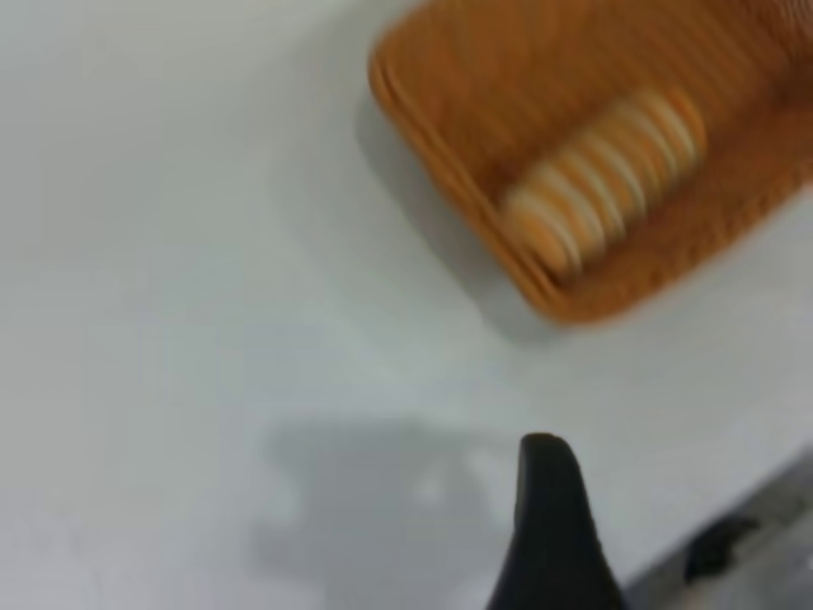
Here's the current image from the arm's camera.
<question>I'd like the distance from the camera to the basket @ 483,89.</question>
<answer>49.5 cm</answer>
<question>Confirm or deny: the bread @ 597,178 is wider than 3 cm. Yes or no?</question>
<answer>Yes</answer>
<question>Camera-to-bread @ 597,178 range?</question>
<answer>44.0 cm</answer>
